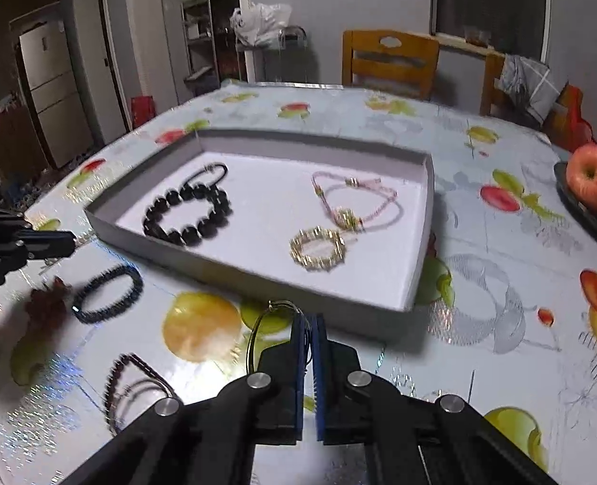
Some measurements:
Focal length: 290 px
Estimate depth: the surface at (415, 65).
I'd say 102.3 centimeters.

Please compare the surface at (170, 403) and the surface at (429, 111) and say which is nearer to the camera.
The surface at (170, 403).

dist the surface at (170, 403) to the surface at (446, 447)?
It comes to 7.2 centimeters.

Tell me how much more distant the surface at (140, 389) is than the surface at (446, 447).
Just about 9.3 centimeters.

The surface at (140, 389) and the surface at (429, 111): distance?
59.8 centimeters

